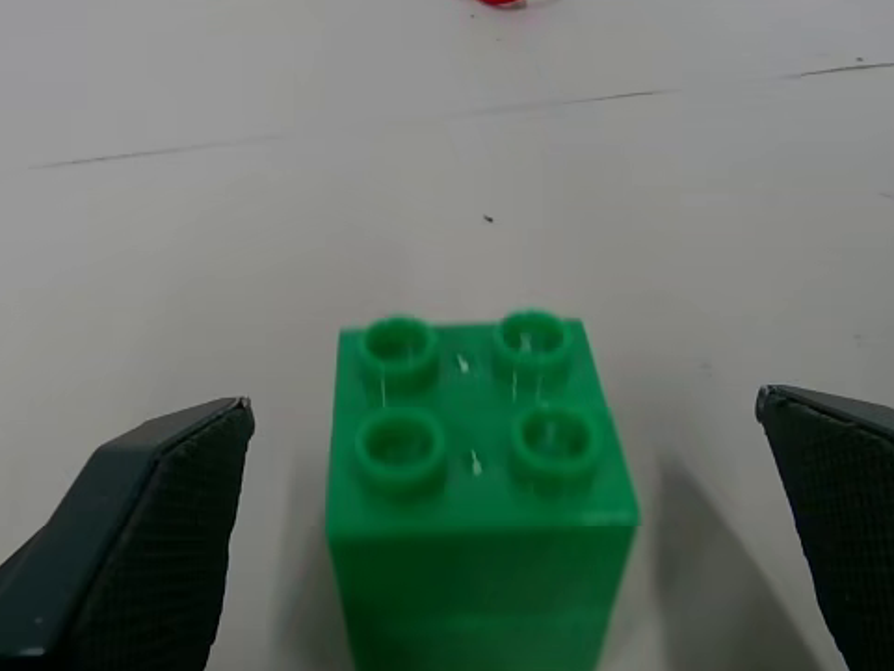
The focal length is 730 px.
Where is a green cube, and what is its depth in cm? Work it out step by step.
Pixel: (484, 517)
Edge pixels: (328, 507), (632, 493)
Span in pixels = √((632 − 328)² + (507 − 493)²) = 304 px
Real span ≈ 3.3 cm
Distance from the camera = focal length × real span / span in pixels = 730 × 3.3 / 304 = 7.9 cm
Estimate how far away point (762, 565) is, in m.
0.11
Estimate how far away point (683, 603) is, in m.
0.10
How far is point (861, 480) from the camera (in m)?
0.08
